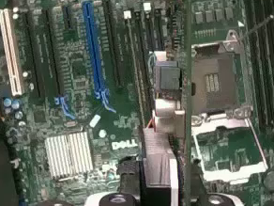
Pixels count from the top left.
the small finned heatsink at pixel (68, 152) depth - 0.382 m
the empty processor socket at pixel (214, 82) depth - 0.387 m
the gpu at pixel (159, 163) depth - 0.128 m
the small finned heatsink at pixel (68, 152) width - 0.045 m
